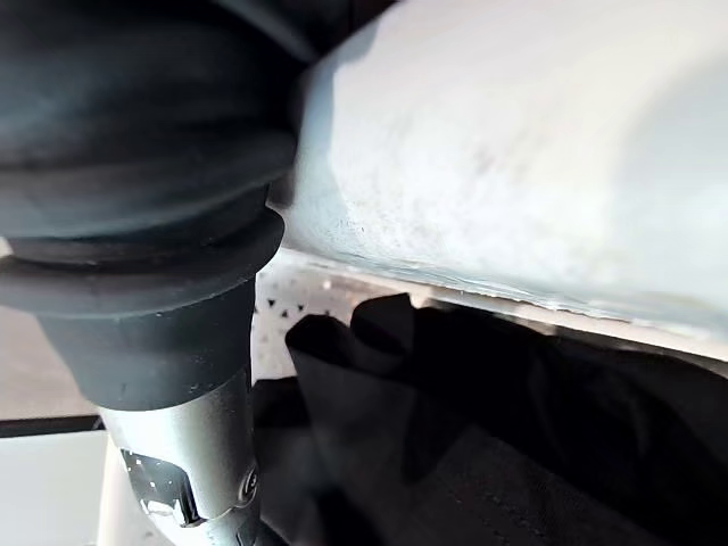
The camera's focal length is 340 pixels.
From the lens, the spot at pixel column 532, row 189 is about 4 centimeters away.
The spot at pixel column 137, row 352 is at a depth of 6 centimeters.
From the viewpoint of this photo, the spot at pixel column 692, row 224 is 3 centimeters away.
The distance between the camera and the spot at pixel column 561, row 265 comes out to 5 centimeters.
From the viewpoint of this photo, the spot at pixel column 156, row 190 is 4 centimeters away.
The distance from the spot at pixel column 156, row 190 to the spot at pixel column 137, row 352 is 3 centimeters.
